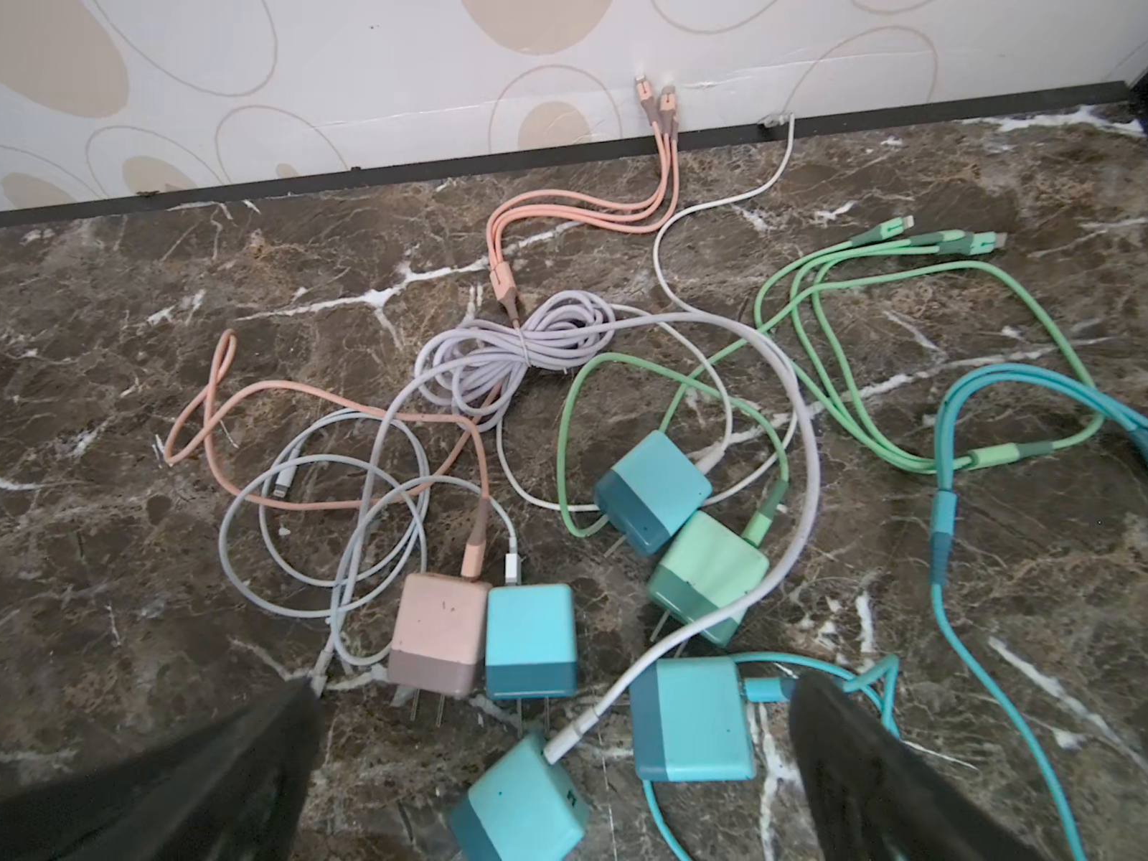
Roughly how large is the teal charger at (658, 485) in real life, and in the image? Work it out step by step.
True size ≈ 4.8 cm
Opposite edges: (616, 527), (687, 458)
Size in pixels = sqrt((687 - 616)^2 + (527 - 458)^2) = 99 px
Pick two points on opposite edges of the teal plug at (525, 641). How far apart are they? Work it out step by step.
True size ≈ 4.1 cm
Opposite edges: (485, 643), (575, 640)
Size in pixels = sqrt((575 - 485)^2 + (643 - 640)^2) = 90 px
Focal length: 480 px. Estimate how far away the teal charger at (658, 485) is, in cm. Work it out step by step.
Depth = focal length * true size / size in pixels = 480 * 4.8 / 99 = 23.3 cm
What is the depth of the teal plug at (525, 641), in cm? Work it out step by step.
Depth = focal length * true size / size in pixels = 480 * 4.1 / 90 = 21.9 cm
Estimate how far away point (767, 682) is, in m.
0.194
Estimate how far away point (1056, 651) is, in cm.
21.7
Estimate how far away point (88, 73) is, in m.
0.333
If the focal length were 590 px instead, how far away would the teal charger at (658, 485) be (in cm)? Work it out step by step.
Depth = focal length * true size / size in pixels = 590 * 4.8 / 99 = 28.6 cm
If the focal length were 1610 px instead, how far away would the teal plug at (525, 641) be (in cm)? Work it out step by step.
Depth = focal length * true size / size in pixels = 1610 * 4.1 / 90 = 73.3 cm
